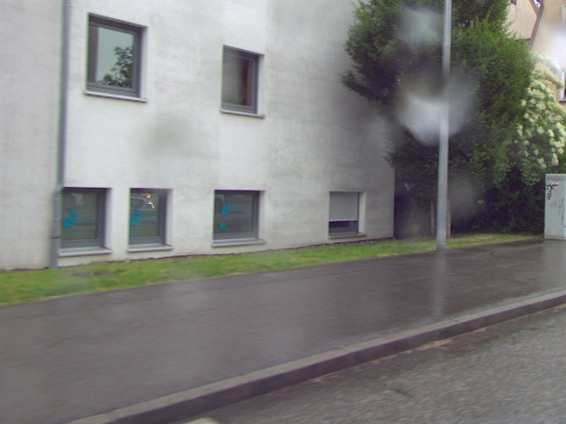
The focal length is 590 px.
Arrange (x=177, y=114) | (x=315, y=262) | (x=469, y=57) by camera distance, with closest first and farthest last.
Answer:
(x=315, y=262) → (x=177, y=114) → (x=469, y=57)

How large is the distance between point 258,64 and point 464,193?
558 cm

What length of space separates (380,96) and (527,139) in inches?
151

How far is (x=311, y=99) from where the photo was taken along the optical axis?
13.9m

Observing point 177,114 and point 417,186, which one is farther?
point 417,186

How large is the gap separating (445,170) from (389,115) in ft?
9.93

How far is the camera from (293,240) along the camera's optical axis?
13824 millimetres

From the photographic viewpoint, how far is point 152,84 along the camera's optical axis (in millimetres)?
11117

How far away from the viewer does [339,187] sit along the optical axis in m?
14.8

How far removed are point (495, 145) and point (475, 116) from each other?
1.05 metres

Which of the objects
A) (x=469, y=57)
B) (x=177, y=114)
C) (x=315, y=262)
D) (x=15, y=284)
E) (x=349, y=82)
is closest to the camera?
(x=15, y=284)

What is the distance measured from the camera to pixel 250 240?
12921 millimetres

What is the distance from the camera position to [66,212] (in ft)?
34.3

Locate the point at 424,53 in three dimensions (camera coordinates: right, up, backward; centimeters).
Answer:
(297, 320, -1200)

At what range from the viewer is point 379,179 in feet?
52.2

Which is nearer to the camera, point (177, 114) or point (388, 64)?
point (177, 114)

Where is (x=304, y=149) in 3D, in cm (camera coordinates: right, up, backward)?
(52, 142, -1390)

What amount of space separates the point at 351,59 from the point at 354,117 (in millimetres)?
1421

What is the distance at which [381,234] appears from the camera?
1607 cm

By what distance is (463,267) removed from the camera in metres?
8.87

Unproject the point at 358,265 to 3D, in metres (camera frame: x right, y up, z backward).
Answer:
(1.16, -0.78, -8.97)

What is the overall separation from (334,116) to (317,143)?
89 cm

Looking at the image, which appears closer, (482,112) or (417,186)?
(482,112)
